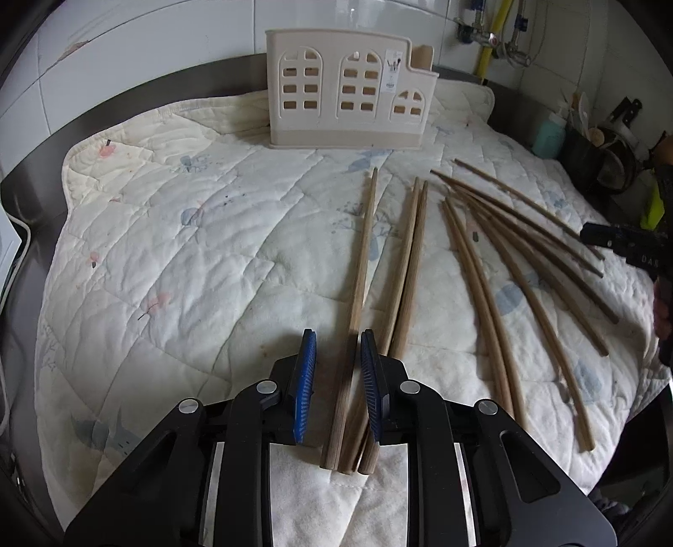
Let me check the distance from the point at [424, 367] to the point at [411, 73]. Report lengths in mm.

Around 281 mm, point to point.

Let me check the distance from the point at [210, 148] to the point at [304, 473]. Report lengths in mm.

Around 335 mm, point to point.

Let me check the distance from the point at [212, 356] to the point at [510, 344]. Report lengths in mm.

Around 173 mm, point to point.

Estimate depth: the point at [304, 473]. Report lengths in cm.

Looks like 8.8 cm.

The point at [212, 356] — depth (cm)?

The depth is 11.8 cm.

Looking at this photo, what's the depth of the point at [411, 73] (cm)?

I'd say 21.3 cm.

